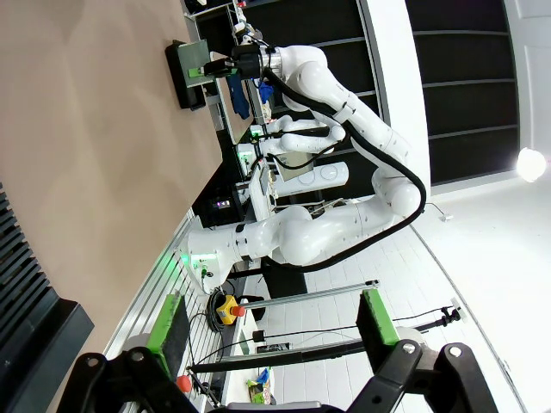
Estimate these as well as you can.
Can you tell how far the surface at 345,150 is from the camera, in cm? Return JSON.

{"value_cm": 487}

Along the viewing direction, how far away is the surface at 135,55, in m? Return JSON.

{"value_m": 0.50}

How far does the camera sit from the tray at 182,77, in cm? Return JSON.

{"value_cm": 68}

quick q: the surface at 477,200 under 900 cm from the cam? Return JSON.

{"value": true}

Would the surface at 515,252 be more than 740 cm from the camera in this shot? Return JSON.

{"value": false}

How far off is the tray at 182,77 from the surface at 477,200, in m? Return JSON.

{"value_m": 5.15}

